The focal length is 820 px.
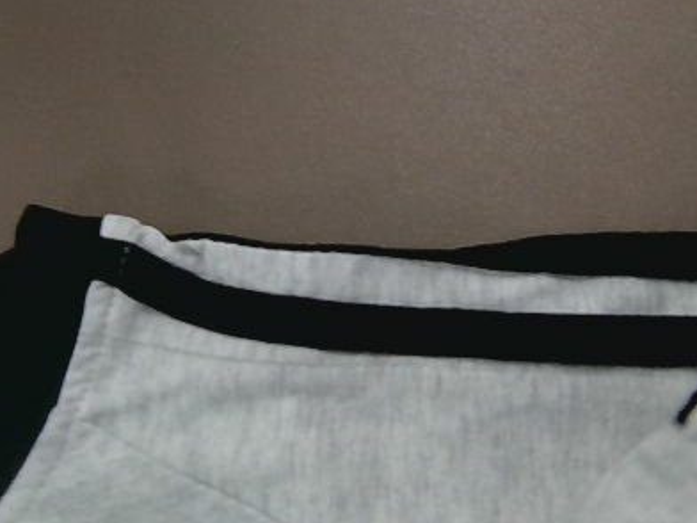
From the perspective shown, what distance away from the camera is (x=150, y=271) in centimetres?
19.9

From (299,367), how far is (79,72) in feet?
0.336

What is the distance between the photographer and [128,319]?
0.199 m

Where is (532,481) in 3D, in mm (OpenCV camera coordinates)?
(41, 49, 186)

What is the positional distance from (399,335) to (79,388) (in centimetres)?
7.9

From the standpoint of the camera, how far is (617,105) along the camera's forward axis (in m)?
0.205

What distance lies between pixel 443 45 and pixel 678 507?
0.122 meters

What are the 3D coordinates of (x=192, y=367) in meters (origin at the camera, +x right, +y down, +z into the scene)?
(-0.037, 0.025, 0.197)

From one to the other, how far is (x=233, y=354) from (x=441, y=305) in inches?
2.00

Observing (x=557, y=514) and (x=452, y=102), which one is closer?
(x=557, y=514)

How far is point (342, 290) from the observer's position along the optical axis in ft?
0.642

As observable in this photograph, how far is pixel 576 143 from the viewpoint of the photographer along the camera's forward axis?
0.669ft

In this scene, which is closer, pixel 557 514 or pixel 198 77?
pixel 557 514

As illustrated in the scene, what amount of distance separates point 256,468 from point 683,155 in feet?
0.415

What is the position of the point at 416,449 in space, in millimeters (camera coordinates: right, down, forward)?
(16, 43, 190)

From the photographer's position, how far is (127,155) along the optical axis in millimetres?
216

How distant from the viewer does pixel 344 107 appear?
0.696 feet

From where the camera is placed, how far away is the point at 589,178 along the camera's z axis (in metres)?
0.202

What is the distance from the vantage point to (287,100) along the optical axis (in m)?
0.214

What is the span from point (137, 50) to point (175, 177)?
0.038 m
